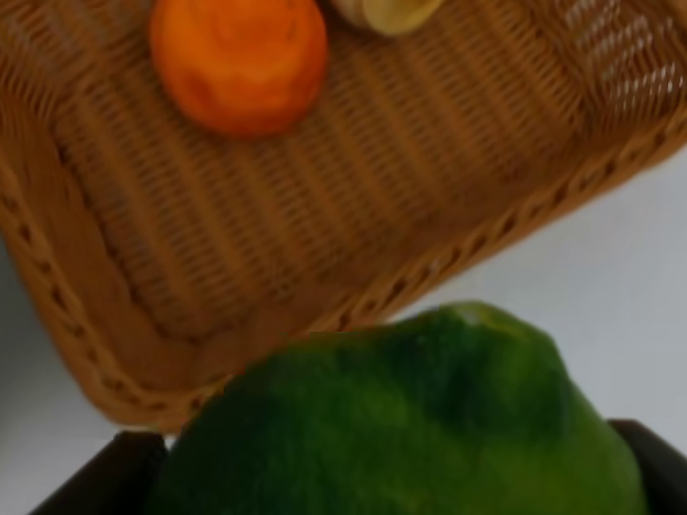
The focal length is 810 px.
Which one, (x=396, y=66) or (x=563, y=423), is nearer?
(x=563, y=423)

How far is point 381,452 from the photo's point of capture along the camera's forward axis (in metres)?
0.080

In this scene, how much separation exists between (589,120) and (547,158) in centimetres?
3.0

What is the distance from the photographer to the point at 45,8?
338 millimetres

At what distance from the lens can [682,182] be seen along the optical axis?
395 millimetres

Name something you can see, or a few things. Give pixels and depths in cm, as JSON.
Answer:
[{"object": "tan basket", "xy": [42, 273], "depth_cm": 28.8}, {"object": "lime", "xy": [399, 453], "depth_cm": 8.0}]

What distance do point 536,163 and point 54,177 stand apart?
213mm

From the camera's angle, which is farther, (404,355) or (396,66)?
(396,66)

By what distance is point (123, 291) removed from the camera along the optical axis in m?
0.339

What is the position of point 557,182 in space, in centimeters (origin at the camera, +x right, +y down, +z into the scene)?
(8.6, -3.0, 32.9)

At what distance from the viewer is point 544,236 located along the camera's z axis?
38.1cm

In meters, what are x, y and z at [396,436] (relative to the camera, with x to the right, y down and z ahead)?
(0.005, 0.018, 0.081)

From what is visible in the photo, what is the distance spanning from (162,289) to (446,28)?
182mm

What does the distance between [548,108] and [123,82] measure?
0.198m

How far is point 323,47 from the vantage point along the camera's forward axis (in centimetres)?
33.6

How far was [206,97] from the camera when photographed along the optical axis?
32.6 cm

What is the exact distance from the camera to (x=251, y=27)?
12.71 inches

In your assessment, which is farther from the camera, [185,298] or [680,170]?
[680,170]
